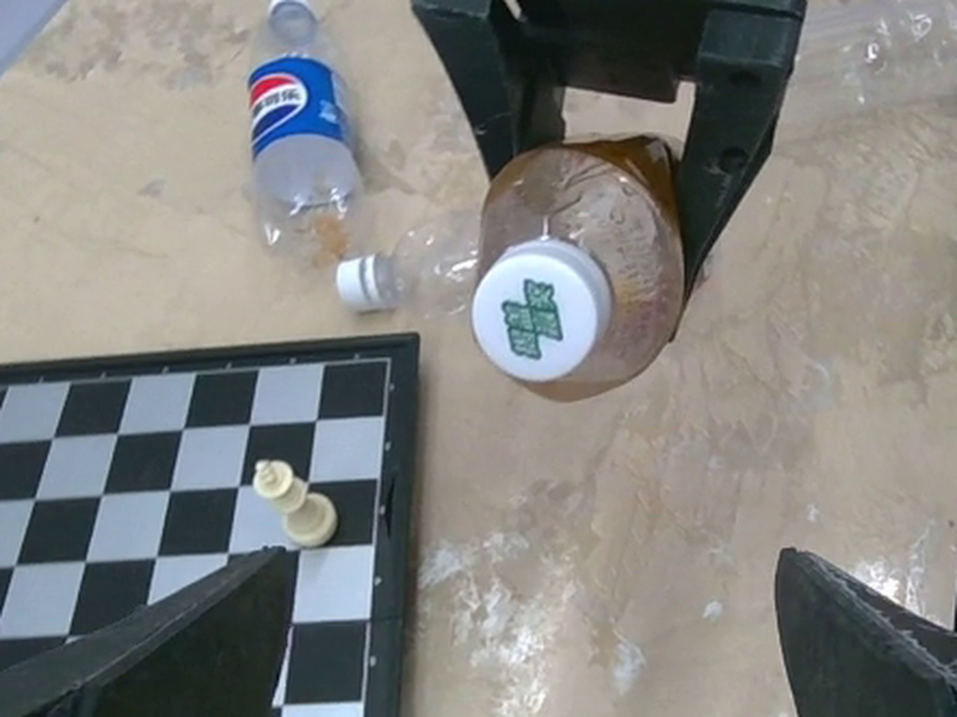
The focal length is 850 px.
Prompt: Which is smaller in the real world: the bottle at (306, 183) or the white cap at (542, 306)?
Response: The white cap.

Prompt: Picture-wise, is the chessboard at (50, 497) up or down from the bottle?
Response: Down.

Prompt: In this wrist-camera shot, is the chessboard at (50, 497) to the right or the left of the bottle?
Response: Left.

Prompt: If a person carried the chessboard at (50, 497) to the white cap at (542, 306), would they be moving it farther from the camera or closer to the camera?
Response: Closer.

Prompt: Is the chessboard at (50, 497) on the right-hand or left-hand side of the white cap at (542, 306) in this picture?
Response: Left.

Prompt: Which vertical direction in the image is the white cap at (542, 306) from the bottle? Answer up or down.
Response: Down.

